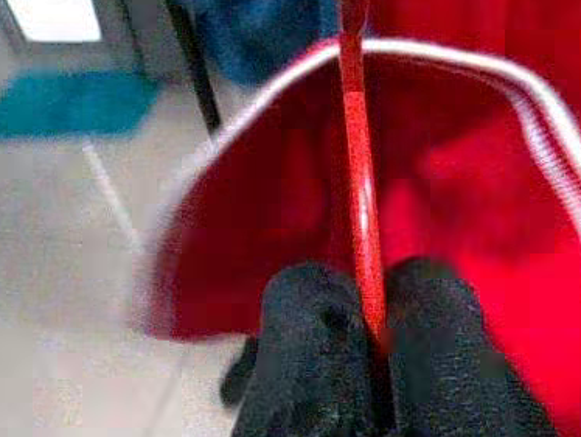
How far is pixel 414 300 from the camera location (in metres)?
0.078

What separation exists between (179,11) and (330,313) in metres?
0.679

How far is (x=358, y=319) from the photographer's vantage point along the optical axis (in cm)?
7.7

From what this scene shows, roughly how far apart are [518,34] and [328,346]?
53.8 cm

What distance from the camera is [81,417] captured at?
955mm

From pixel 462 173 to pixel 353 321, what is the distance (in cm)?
6.5

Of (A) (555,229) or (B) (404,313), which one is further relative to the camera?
(A) (555,229)

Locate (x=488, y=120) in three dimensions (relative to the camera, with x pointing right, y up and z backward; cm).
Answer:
(3.9, 1.9, -12.2)

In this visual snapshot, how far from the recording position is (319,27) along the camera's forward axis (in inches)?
22.51

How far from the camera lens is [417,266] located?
0.086 m

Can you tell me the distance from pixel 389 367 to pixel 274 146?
68 mm

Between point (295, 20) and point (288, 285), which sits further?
point (295, 20)

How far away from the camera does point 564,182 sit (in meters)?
0.115

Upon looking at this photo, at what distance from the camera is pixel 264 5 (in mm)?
580

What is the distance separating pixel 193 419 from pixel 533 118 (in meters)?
0.880

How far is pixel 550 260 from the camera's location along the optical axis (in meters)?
0.120

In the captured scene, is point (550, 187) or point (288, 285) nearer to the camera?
point (288, 285)

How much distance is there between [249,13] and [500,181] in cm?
51.3

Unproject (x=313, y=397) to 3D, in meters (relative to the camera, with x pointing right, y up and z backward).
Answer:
(0.002, -0.018, -0.062)

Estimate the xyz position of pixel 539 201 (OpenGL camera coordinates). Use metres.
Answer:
(0.049, 0.003, -0.120)

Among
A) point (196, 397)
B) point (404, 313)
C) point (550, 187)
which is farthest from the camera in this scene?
point (196, 397)

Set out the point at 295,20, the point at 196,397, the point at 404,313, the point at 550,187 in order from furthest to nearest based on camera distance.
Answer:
1. the point at 196,397
2. the point at 295,20
3. the point at 550,187
4. the point at 404,313

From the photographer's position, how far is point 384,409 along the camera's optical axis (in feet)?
0.232
